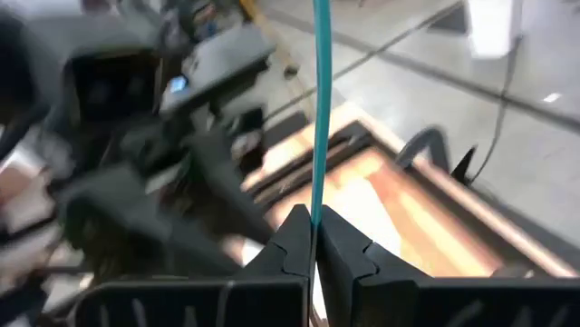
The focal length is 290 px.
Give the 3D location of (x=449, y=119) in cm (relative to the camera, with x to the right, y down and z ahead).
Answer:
(91.8, -26.3, 165.4)

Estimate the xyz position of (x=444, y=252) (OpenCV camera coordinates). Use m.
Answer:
(0.200, 0.109, 0.372)

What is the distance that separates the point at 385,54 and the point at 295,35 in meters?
1.713

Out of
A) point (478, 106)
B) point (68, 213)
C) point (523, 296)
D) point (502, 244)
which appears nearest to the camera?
point (523, 296)

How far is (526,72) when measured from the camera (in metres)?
1.658

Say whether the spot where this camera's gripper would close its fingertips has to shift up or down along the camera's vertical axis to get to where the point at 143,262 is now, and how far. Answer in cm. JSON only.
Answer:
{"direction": "down", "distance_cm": 2.8}

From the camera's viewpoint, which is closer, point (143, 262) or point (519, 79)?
point (143, 262)

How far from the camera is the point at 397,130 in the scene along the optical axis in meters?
1.783

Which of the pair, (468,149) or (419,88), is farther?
(419,88)

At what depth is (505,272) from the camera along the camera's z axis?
0.889 ft

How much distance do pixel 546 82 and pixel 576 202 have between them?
31.56 inches

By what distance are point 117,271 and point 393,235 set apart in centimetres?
36.6

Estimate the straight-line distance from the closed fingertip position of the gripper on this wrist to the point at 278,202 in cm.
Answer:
47.0

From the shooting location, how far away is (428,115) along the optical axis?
1758 millimetres

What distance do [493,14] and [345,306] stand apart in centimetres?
223.0

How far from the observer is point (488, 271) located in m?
0.335

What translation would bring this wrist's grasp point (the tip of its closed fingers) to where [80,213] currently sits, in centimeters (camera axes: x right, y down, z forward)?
(-10.1, 0.2, 1.8)

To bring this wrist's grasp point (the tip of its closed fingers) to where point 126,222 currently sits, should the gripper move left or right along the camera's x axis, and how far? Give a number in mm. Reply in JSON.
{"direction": "left", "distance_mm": 82}

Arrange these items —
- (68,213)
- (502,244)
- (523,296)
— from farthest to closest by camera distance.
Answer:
(502,244) > (68,213) > (523,296)

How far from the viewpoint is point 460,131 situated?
5.108 feet

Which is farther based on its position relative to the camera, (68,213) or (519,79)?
(519,79)

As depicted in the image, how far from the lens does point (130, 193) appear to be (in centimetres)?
13.8

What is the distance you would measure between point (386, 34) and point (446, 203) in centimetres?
285.7

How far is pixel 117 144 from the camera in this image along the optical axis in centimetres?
15.9

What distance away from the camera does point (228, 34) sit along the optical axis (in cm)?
119.0

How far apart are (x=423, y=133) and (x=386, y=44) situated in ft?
8.271

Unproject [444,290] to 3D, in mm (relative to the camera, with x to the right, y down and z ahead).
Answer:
(19, 15, 36)
